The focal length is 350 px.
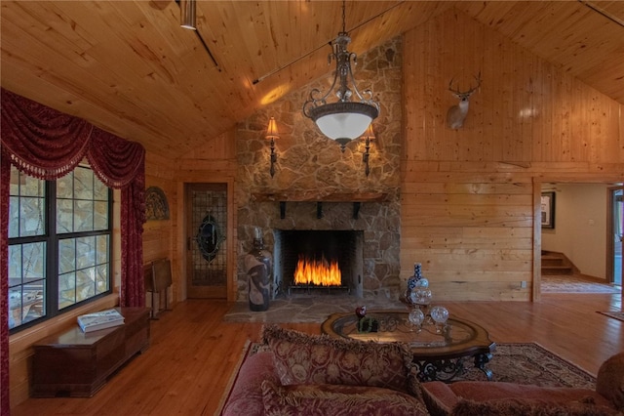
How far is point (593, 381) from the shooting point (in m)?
2.94

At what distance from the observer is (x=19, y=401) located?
102 inches

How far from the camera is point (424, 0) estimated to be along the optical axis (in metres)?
4.79

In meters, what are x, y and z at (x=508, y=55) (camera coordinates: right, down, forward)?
(3.18, -2.47, 5.62)

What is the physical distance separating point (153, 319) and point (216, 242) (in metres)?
1.49

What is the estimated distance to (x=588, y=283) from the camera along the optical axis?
719cm

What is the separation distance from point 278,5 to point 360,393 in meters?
3.04

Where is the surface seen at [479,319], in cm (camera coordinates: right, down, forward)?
(225, 150, 466)

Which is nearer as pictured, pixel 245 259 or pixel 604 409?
pixel 604 409

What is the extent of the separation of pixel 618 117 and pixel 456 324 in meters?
5.08

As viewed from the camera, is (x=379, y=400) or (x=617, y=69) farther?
(x=617, y=69)

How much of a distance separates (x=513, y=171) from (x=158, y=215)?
18.3 feet

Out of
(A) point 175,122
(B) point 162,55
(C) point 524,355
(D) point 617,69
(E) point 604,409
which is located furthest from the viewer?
(D) point 617,69

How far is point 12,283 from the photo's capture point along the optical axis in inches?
106

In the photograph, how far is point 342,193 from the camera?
5.06 metres

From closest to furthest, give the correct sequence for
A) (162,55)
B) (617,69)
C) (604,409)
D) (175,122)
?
(604,409)
(162,55)
(175,122)
(617,69)

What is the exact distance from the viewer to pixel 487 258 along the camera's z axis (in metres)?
5.66

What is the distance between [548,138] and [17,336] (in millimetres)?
7090

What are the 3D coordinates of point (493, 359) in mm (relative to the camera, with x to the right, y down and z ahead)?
(1748, 1458, 3332)

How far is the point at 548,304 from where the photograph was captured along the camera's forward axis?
18.0ft

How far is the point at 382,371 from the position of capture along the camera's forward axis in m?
1.34

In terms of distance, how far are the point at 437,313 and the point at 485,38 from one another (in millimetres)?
4899

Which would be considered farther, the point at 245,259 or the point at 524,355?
the point at 245,259
